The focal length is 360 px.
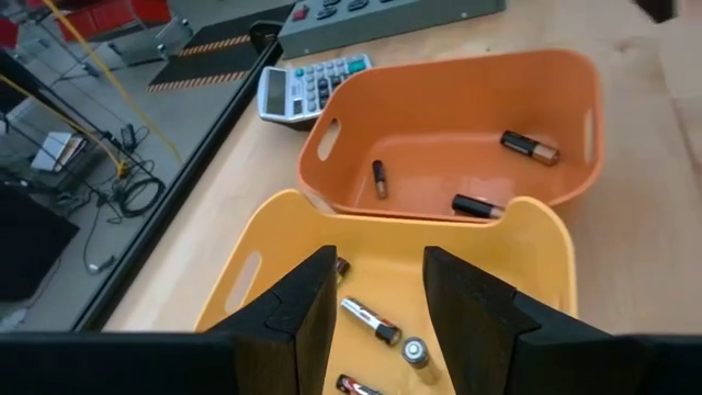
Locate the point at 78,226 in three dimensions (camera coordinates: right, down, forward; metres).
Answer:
(-1.880, 0.168, 2.397)

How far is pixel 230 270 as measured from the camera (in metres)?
0.248

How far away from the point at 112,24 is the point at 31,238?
99.84 inches

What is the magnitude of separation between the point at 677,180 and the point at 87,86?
15.557ft

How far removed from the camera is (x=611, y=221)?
0.834 ft

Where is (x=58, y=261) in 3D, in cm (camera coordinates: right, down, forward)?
(-188.1, 38.0, 223.7)

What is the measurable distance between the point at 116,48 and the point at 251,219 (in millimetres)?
5118

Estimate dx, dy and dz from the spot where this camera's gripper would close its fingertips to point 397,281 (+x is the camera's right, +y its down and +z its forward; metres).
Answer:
(0.024, 0.043, 0.170)

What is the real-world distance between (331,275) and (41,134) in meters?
3.889

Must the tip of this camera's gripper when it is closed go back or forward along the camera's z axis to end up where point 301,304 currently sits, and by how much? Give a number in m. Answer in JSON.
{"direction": "back", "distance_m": 0.042}

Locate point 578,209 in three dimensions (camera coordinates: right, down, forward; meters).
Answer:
(0.171, 0.005, 0.268)

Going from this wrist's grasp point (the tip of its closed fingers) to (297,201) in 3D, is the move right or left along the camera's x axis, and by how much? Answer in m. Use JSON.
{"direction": "left", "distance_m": 0.052}

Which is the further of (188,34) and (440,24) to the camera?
(188,34)

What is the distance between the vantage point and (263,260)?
269mm

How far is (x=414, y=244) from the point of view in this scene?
0.261 m

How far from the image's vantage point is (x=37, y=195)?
256.0 centimetres

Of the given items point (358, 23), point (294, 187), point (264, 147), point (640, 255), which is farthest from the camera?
point (358, 23)

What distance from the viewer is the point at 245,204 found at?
404 millimetres

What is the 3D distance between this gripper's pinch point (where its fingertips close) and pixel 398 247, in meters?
0.164

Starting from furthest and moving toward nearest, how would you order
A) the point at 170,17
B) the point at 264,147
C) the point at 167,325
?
the point at 170,17 → the point at 264,147 → the point at 167,325

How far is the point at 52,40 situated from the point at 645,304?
17.672 feet

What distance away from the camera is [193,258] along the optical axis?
0.379 m

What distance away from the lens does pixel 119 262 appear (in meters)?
0.383

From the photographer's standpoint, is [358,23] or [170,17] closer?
[358,23]

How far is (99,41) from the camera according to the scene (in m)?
3.677

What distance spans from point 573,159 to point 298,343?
0.304 meters

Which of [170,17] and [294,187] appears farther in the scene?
[170,17]
